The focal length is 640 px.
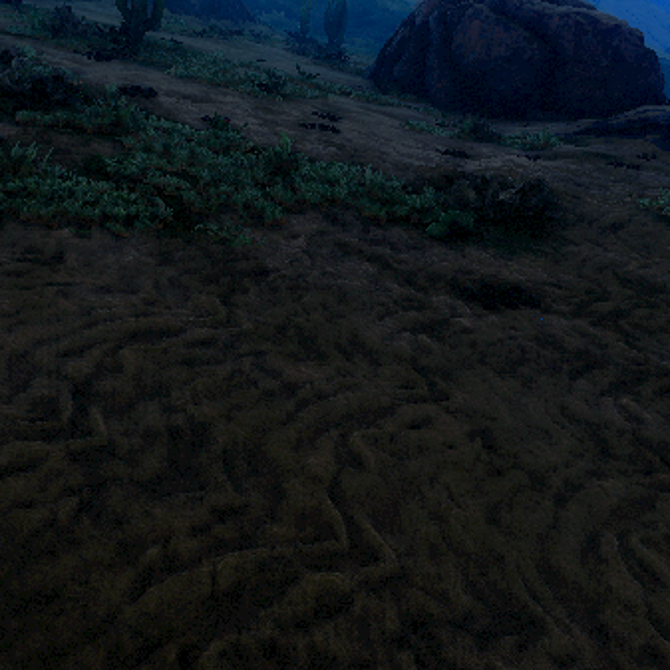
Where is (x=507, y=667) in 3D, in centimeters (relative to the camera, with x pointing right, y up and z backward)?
(61, -115, -223)

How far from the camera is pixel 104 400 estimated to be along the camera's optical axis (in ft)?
10.5

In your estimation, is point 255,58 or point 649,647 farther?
point 255,58

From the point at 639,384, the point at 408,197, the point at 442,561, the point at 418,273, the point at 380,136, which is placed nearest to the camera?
the point at 442,561

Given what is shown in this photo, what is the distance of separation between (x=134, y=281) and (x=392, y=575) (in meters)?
2.89

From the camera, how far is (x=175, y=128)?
900 cm

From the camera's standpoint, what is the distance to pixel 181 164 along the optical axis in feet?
24.2

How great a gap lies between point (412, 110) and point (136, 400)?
50.2 feet

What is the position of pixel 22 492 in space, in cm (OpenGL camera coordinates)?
(-122, -61, -255)

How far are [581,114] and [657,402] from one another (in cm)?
1485

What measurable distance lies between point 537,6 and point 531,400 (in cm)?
1722

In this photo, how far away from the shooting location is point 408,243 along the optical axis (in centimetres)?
639

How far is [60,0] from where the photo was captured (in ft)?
93.7

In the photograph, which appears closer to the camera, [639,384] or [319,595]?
[319,595]

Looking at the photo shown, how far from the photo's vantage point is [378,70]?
23509 millimetres

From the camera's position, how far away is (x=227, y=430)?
3.13 m

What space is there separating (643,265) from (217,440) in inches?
216

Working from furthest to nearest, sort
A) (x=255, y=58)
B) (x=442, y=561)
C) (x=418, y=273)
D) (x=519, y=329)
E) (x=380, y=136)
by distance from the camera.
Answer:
1. (x=255, y=58)
2. (x=380, y=136)
3. (x=418, y=273)
4. (x=519, y=329)
5. (x=442, y=561)

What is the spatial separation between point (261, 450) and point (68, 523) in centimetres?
92

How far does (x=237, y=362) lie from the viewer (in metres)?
3.71

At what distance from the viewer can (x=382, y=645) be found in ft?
7.30

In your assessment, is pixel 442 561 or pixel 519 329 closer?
pixel 442 561

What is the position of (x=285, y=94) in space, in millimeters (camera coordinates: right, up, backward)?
(-1131, 5603, -14684)
